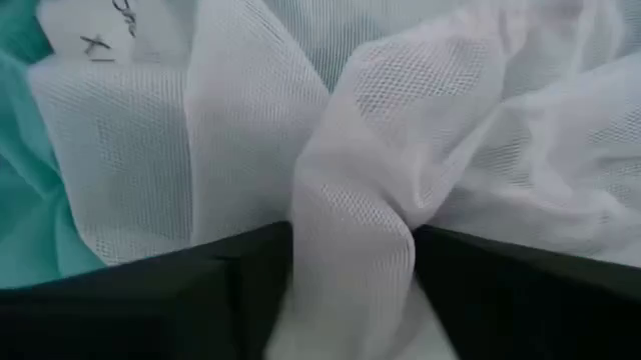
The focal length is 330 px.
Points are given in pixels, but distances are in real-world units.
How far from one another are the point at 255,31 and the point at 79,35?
0.212 feet

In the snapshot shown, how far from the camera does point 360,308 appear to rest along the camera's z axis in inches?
4.16

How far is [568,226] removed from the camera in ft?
0.399

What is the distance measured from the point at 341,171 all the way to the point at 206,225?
0.172 feet

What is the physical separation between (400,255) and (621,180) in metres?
0.102

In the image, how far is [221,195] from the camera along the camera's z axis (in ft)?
0.373

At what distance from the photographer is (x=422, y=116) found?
0.337ft

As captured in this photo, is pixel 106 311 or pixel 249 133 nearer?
pixel 106 311

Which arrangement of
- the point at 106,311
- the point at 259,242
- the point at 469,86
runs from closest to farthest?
1. the point at 106,311
2. the point at 259,242
3. the point at 469,86

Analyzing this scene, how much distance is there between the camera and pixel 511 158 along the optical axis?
122 millimetres

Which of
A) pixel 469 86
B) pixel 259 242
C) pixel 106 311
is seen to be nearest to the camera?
pixel 106 311

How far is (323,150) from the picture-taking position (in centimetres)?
10.1

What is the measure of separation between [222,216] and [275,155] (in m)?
0.029

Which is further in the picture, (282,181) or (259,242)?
(282,181)

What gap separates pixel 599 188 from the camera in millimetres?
128

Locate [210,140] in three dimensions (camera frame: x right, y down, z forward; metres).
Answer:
(-0.036, -0.014, 0.106)

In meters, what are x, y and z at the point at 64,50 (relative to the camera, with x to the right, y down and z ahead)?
(-0.090, -0.046, 0.114)

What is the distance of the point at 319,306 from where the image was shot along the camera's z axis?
0.361 ft

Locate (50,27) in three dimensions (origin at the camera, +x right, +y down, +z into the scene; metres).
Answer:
(-0.094, -0.054, 0.113)

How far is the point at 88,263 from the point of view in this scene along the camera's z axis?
11.9 centimetres

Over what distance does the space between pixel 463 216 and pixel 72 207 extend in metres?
0.142

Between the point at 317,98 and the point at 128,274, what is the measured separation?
77 millimetres

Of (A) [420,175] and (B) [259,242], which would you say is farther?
(A) [420,175]
